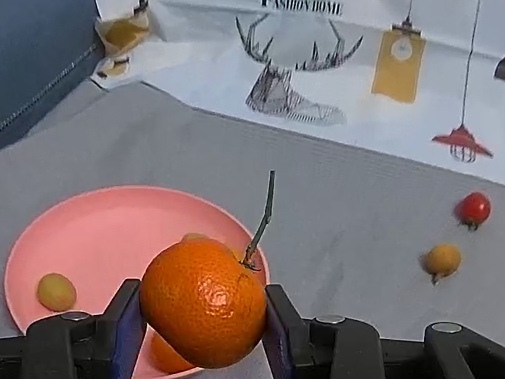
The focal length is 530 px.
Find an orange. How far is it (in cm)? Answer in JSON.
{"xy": [199, 298], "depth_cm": 12.3}
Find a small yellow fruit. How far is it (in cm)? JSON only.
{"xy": [54, 289], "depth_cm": 37.1}
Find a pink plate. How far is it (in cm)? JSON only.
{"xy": [101, 238], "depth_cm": 43.6}
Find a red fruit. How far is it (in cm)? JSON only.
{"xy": [473, 212], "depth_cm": 47.5}
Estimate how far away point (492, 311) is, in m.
0.392
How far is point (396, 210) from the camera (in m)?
0.498
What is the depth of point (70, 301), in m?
0.374
